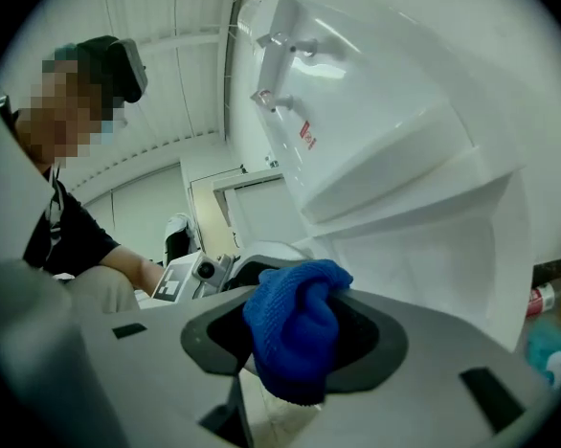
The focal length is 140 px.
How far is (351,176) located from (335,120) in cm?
11.0

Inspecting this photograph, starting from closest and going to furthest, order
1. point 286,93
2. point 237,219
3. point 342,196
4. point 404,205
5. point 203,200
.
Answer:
point 404,205
point 342,196
point 286,93
point 237,219
point 203,200

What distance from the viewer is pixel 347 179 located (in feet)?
0.37

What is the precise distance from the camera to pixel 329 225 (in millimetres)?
204

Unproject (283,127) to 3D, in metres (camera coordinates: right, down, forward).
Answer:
(0.005, -0.203, 0.269)

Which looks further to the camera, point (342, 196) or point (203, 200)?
point (203, 200)

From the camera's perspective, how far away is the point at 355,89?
11.0 cm

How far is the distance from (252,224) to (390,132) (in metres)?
0.71

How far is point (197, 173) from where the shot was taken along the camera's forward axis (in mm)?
2303

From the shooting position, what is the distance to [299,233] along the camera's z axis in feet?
2.69

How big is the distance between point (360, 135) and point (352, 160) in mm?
76

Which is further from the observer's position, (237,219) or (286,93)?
(237,219)

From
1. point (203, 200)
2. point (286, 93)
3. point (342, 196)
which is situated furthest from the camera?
point (203, 200)

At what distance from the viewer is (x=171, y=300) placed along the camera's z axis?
122 mm

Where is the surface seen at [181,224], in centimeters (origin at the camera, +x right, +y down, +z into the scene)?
(-119.0, 1.5, 155.7)

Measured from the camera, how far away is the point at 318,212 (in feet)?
0.64

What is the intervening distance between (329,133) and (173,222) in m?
1.87

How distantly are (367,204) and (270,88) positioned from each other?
1.056 feet

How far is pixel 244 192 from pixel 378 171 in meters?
0.73

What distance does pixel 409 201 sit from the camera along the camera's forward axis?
0.09m

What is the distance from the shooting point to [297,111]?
21.5 centimetres

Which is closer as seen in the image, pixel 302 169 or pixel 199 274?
pixel 199 274

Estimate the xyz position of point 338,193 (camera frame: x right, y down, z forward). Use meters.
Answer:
(0.057, -0.030, 0.134)
